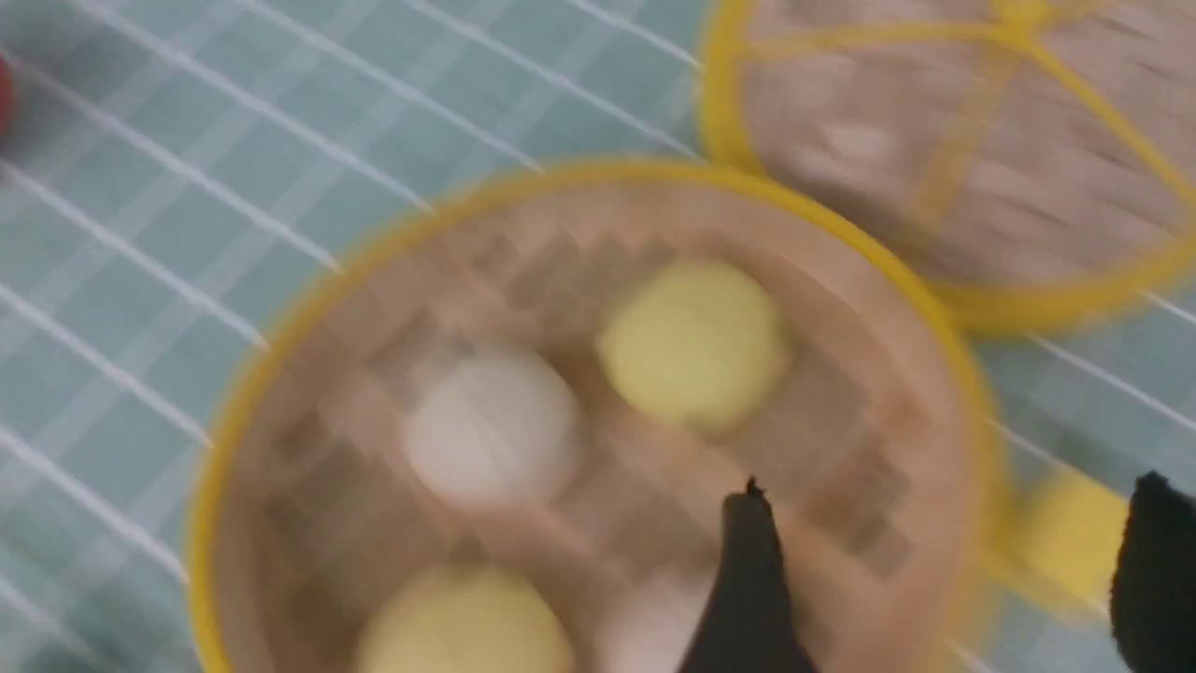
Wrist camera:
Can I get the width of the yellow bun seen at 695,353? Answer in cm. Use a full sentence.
A gripper closing on the yellow bun seen at 695,353 needs an opening of about 5.8 centimeters.

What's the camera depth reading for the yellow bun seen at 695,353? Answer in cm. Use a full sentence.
The picture puts the yellow bun seen at 695,353 at a depth of 28.4 centimeters.

